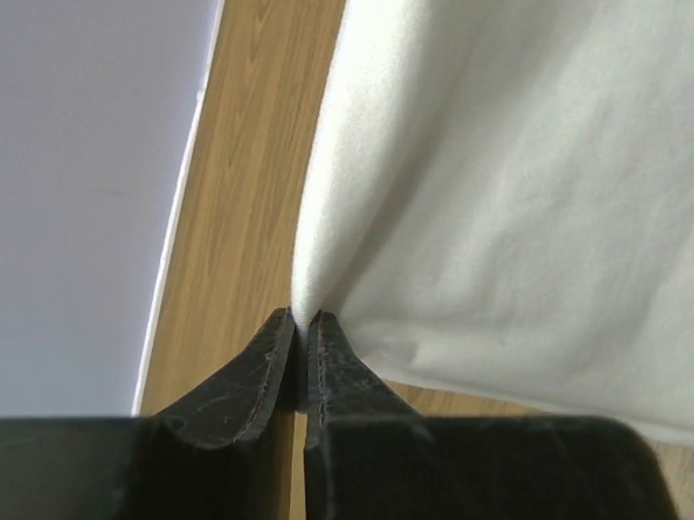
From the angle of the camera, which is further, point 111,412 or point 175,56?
point 111,412

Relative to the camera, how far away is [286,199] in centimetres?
41.2

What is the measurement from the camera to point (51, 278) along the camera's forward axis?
475mm

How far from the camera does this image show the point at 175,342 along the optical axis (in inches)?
20.09

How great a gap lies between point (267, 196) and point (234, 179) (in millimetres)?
49

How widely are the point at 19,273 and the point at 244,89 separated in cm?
25.3

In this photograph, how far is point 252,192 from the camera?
1.451ft

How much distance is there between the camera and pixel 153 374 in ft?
1.757

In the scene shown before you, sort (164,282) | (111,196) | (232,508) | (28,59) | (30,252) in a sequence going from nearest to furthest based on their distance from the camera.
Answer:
(232,508), (28,59), (30,252), (111,196), (164,282)

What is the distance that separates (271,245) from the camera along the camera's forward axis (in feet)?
1.385

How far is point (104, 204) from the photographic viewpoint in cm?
49.0

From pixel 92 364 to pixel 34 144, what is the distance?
0.733 ft

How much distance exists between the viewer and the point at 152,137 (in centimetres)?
50.2

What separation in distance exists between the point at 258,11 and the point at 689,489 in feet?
1.442

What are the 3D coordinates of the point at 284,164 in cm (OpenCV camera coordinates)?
(-4.9, -7.4, 41.6)

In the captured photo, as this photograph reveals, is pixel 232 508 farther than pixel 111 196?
No

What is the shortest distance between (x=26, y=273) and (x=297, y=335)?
0.427 m

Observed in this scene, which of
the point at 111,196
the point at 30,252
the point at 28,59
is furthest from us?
the point at 111,196

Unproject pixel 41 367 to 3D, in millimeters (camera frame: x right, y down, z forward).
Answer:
(-289, 102, 493)

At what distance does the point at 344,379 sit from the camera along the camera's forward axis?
93mm

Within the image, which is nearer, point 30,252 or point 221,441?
point 221,441

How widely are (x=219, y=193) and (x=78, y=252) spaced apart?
14.5 cm

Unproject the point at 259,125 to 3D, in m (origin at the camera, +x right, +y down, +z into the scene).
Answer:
(-0.073, -0.112, 0.441)
